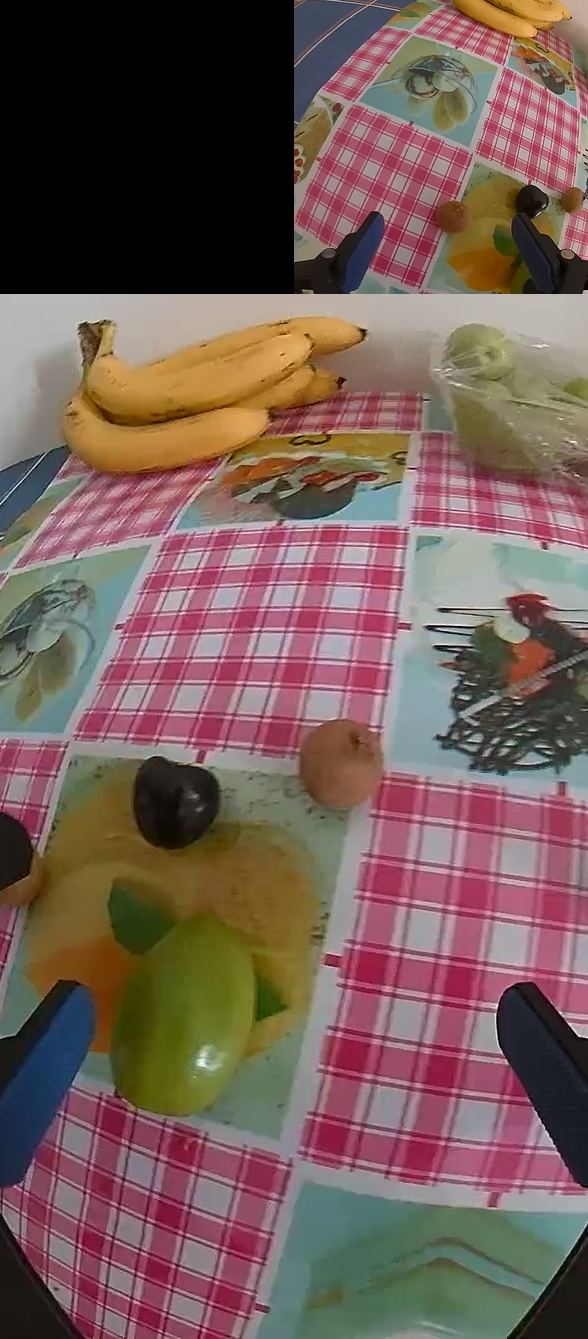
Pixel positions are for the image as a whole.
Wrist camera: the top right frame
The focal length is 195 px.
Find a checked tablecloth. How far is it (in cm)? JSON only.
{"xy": [386, 165], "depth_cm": 15.5}
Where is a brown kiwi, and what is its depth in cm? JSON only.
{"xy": [454, 217], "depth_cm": 13.1}
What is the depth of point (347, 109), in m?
0.163
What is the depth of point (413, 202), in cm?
15.0
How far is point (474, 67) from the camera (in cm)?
20.3
